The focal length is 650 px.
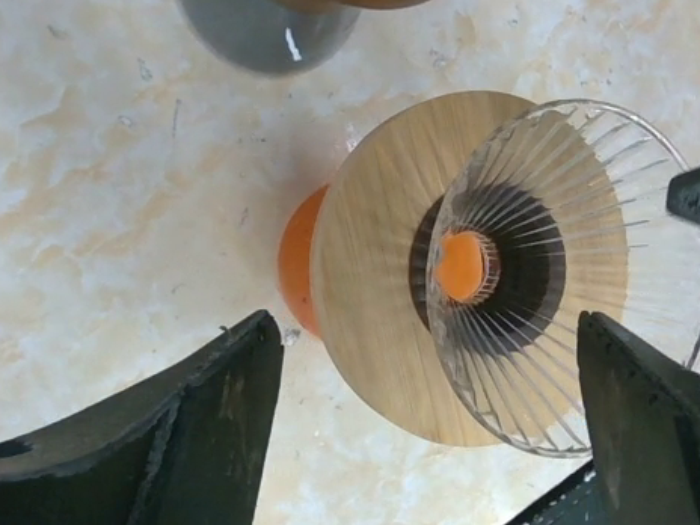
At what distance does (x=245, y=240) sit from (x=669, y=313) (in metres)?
0.201

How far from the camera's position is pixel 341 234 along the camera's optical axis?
198mm

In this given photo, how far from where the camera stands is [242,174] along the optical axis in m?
0.330

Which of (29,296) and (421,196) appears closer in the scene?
(421,196)

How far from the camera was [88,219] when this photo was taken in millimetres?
310

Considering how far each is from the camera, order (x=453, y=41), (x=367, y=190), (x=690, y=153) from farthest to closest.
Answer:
(x=690, y=153) > (x=453, y=41) > (x=367, y=190)

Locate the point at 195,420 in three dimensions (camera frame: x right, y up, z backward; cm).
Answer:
(-2.2, -2.3, -9.9)

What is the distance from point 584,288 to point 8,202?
0.245m

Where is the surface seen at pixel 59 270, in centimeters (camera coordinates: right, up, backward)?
(-12.8, -0.3, -30.7)

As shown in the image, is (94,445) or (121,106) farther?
(121,106)

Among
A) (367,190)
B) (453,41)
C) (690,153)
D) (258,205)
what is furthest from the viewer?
(690,153)

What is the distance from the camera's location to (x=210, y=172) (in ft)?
1.067

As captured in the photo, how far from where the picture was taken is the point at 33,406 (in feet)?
1.003

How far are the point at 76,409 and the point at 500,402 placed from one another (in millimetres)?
198

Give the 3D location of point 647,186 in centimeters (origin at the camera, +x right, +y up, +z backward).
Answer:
(10.7, 2.7, -22.2)

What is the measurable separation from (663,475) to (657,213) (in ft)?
0.501

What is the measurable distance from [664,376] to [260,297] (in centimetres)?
25.5

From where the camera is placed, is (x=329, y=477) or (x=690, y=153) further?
(x=690, y=153)

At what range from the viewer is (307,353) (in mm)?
345

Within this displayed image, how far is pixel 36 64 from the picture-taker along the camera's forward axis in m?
0.300

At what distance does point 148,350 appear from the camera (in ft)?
1.050

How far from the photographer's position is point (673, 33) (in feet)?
1.372
